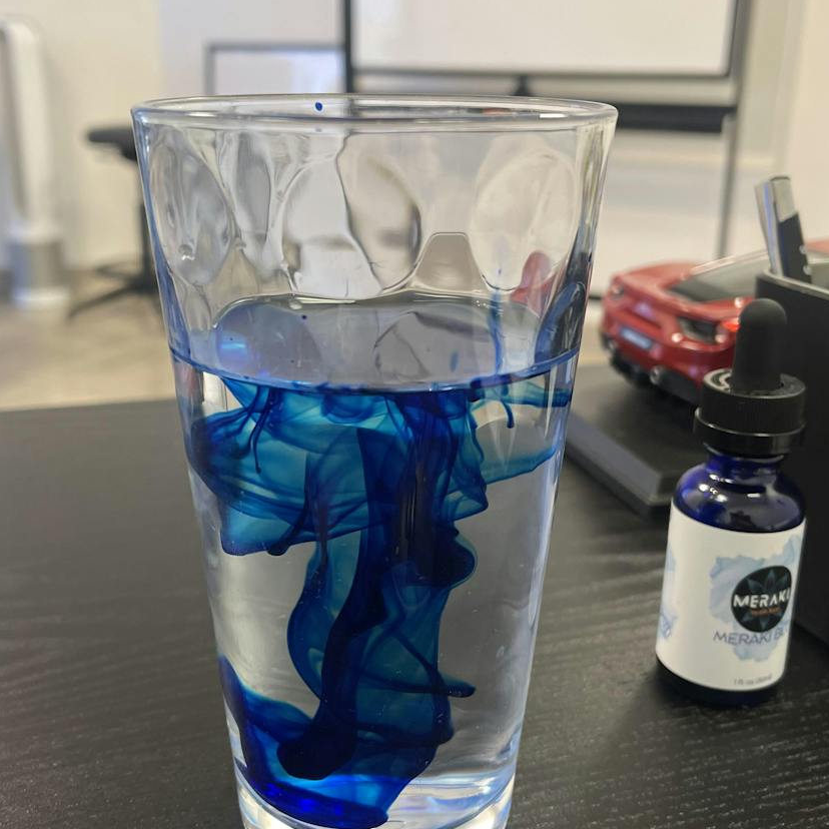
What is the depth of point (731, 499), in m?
0.325
